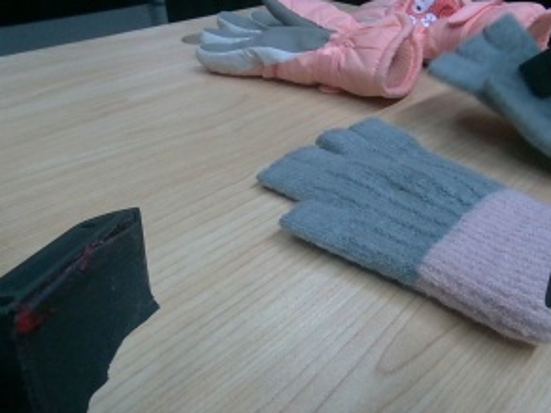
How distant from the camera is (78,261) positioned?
70 millimetres

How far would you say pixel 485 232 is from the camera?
0.16m

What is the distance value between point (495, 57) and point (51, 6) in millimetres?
1673

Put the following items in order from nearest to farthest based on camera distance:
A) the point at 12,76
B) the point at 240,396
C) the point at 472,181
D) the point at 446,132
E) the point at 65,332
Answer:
1. the point at 65,332
2. the point at 240,396
3. the point at 472,181
4. the point at 446,132
5. the point at 12,76

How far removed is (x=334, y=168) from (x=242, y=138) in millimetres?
81

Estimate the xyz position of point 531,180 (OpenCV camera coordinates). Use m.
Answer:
(0.147, -0.015, 0.223)

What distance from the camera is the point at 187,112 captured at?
311mm

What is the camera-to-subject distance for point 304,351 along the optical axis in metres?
0.14

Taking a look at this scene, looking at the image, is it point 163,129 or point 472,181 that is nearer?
point 472,181

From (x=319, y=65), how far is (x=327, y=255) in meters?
0.18

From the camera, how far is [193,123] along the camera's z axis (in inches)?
11.61

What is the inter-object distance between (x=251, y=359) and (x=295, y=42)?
266 millimetres

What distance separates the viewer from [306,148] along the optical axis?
0.781 ft

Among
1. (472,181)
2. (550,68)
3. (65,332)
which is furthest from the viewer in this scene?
(550,68)

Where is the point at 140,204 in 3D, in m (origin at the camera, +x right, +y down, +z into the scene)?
(-0.069, -0.001, 0.219)

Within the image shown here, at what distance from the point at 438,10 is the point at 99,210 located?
0.33 m

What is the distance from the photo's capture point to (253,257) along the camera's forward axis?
184mm

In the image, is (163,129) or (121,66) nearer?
(163,129)

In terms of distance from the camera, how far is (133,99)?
1.094 feet

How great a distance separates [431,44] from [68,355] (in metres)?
0.37

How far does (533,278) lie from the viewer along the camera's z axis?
14.1 centimetres

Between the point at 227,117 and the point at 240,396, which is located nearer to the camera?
the point at 240,396

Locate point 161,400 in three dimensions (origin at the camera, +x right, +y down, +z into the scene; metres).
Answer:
(-0.036, 0.062, 0.133)
